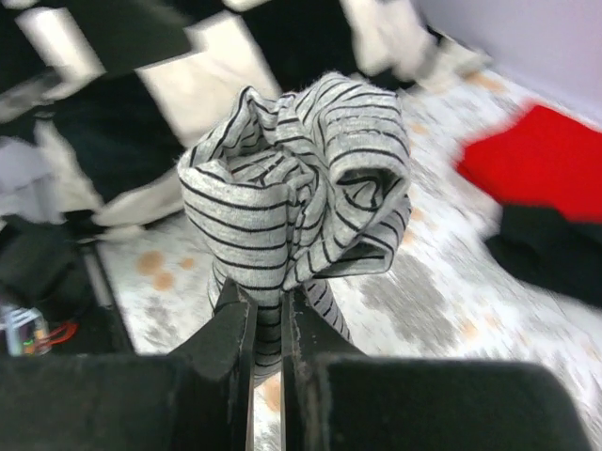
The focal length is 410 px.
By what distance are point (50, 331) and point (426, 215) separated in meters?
0.49

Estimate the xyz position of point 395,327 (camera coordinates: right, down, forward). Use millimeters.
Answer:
(101, 111, 448)

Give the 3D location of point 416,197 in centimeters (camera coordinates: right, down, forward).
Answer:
(15.3, -3.7, 55.9)

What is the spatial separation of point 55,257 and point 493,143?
0.57 meters

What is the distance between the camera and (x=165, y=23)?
0.515 ft

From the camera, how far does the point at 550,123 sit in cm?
59.5

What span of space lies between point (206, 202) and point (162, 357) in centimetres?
8.0

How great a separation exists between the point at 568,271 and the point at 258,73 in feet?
1.34

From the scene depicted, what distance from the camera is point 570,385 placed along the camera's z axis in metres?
0.40

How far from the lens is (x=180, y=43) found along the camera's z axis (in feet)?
0.53

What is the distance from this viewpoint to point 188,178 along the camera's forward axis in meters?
0.11

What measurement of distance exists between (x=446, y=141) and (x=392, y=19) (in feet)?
0.64

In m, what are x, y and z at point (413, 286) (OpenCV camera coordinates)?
(0.128, 0.070, 0.477)

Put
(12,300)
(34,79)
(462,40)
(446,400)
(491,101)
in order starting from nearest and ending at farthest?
1. (446,400)
2. (34,79)
3. (12,300)
4. (491,101)
5. (462,40)

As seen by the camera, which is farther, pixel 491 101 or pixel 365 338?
pixel 491 101

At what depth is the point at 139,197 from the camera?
503mm

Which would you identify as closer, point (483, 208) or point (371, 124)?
point (371, 124)

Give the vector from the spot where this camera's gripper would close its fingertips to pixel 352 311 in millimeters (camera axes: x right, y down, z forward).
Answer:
(69, 77, 315)

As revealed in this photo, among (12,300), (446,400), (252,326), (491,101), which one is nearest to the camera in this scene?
(446,400)

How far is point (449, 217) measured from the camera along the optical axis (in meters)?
0.53

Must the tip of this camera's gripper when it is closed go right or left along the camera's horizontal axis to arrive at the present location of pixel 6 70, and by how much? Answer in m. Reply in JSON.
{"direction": "left", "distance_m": 0.123}

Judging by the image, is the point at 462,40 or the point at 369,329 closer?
the point at 369,329

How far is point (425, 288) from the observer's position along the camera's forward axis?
18.63 inches

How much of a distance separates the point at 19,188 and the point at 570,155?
84.7cm

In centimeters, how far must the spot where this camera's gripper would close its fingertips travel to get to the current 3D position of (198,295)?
37.4

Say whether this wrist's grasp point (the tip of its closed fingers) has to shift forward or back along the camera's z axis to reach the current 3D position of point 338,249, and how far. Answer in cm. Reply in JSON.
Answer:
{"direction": "back", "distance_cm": 3.6}

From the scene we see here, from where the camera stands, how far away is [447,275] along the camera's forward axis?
481 mm
